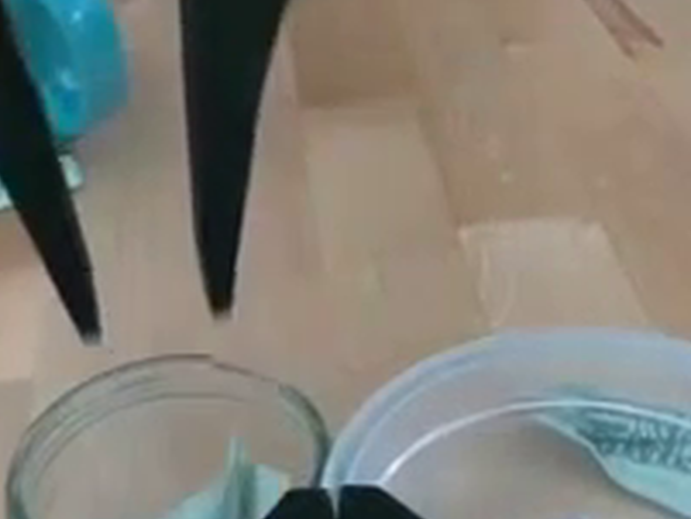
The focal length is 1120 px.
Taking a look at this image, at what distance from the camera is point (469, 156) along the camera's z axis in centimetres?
43.2

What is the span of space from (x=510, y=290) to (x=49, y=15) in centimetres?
19.0

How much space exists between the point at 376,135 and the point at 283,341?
0.134 m

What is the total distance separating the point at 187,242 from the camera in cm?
39.5

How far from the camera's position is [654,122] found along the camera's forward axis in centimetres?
44.7

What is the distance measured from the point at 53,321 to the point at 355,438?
0.537 ft

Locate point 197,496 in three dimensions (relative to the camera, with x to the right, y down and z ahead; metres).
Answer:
(-0.038, 0.060, 0.277)

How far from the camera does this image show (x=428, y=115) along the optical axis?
1.520 feet

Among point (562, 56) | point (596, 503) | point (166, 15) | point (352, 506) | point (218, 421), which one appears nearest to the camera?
point (352, 506)

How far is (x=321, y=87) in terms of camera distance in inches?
19.26

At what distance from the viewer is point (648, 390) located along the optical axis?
0.822 ft

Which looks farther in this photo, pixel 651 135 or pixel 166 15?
pixel 166 15

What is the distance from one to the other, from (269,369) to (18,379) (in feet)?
0.256

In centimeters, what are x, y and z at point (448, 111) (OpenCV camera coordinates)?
(4.0, -5.9, 46.5)

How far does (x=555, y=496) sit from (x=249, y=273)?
5.39 inches

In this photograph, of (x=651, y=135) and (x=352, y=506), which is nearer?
(x=352, y=506)

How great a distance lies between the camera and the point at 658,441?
0.292m

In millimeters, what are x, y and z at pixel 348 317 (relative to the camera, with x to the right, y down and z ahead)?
(0, 19, 354)

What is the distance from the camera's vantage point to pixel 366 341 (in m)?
0.344

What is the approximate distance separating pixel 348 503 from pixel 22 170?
12.7cm

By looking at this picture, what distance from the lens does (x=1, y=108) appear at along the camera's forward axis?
20.0 cm

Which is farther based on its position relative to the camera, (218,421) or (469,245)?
(469,245)

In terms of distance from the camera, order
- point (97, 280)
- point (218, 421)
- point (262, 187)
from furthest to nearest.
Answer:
point (262, 187), point (97, 280), point (218, 421)
